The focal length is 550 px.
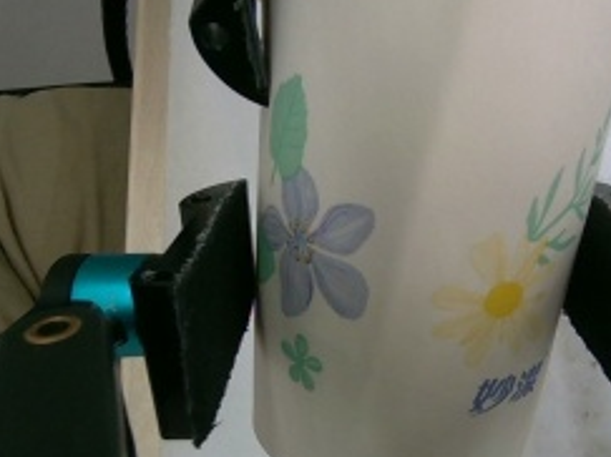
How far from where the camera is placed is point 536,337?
74 mm

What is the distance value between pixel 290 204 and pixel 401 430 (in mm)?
34

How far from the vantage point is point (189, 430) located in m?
0.073

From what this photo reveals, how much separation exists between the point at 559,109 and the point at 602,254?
28 mm

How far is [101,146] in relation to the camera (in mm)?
328

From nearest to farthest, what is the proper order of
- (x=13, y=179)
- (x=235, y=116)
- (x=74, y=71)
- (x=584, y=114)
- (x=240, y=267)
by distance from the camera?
(x=584, y=114), (x=240, y=267), (x=235, y=116), (x=13, y=179), (x=74, y=71)

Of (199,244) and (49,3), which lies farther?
(49,3)

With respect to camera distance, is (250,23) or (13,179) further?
(13,179)

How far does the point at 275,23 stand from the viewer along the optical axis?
74 mm

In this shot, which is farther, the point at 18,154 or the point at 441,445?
the point at 18,154

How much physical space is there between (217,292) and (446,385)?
1.32 inches

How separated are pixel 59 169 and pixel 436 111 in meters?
0.299

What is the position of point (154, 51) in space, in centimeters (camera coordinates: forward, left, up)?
(24.0, 6.3, 7.5)

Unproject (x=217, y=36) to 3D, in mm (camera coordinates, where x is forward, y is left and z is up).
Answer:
(75, 11, 25)

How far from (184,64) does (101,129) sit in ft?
0.394

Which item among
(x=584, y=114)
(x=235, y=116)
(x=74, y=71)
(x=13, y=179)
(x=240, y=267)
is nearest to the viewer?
(x=584, y=114)

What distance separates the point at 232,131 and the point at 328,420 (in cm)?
16.6

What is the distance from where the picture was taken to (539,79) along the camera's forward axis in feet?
0.195

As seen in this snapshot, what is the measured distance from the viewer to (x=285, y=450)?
0.268ft

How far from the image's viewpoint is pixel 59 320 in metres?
0.066

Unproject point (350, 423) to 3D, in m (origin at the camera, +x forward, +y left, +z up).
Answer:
(0.074, -0.006, -0.027)

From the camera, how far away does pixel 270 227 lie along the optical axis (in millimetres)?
77

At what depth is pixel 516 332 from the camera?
0.232ft
